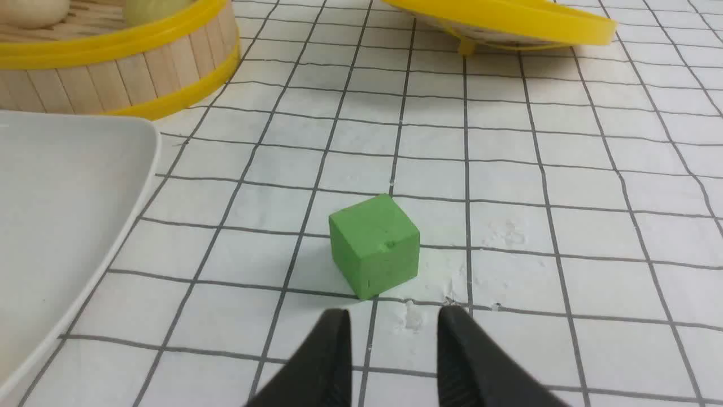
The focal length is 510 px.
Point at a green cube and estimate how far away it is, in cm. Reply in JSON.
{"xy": [375, 244], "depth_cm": 24.2}
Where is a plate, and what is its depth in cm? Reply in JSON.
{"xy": [57, 198], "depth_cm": 30.6}
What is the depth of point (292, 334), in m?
0.25
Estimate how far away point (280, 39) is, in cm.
47.8
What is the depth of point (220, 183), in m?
0.33
